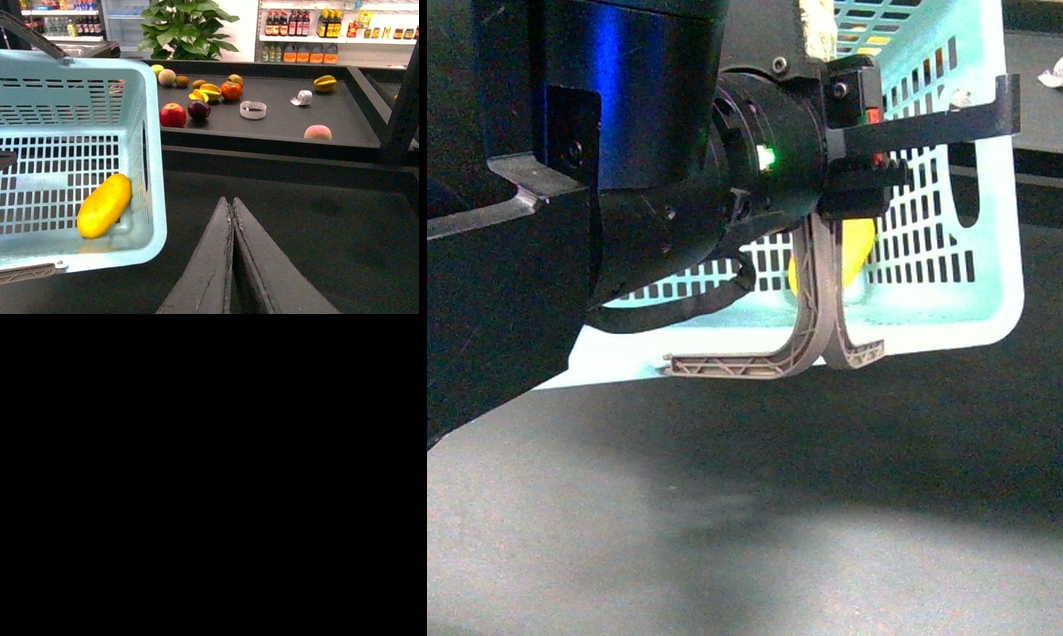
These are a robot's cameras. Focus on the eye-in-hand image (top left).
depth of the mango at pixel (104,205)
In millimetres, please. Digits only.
505
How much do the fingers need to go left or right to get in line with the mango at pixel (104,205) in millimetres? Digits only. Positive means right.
-165
